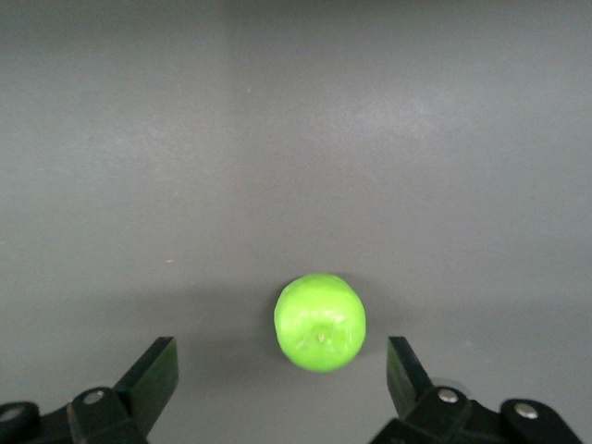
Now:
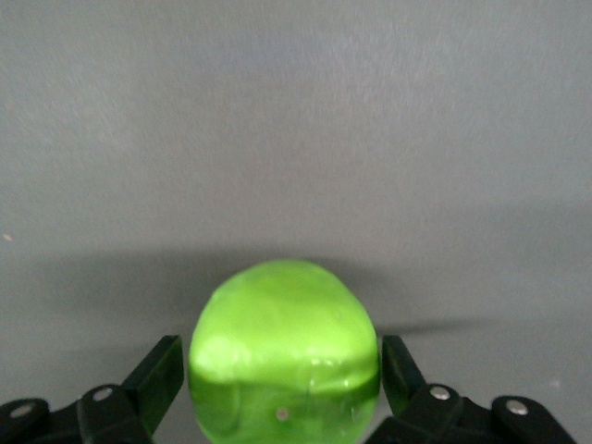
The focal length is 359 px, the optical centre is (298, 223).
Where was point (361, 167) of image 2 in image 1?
[358, 224]
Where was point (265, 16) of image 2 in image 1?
[308, 148]
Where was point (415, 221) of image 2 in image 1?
[387, 252]
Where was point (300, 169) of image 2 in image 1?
[325, 225]
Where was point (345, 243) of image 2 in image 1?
[349, 264]
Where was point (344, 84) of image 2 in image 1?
[348, 181]
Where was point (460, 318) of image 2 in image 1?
[414, 306]
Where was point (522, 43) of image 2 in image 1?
[440, 160]
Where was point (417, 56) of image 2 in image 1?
[386, 167]
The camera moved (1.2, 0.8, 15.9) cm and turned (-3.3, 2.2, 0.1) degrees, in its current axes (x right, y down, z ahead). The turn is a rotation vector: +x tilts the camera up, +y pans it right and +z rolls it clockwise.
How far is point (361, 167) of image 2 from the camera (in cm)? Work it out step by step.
In image 1: (358, 224)
Lens distortion: small
Corrected for the turn = (358, 224) rotated by (3.3, -2.2, -0.1) degrees = (344, 203)
Shift in y = 203 - 167 = 36 px
Pixels from centre = 203 - 223 = -20 px
Depth = (focal length * move down - pixels from centre * move ahead) / shift = (359 * 0.8 - (-20) * 15.9) / 36 = (287.2 - (-318)) / 36 = 605.2 / 36 = 16.8 cm
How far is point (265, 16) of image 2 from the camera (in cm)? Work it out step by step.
In image 1: (308, 148)
Lens distortion: small
Corrected for the turn = (308, 148) rotated by (3.3, -2.2, -0.1) degrees = (294, 126)
Shift in y = 126 - 16 = 110 px
Pixels from centre = 126 - 223 = -97 px
Depth = (focal length * move down - pixels from centre * move ahead) / shift = (359 * 0.8 - (-97) * 15.9) / 110 = (287.2 - (-1542.3)) / 110 = 1829.5 / 110 = 16.6 cm
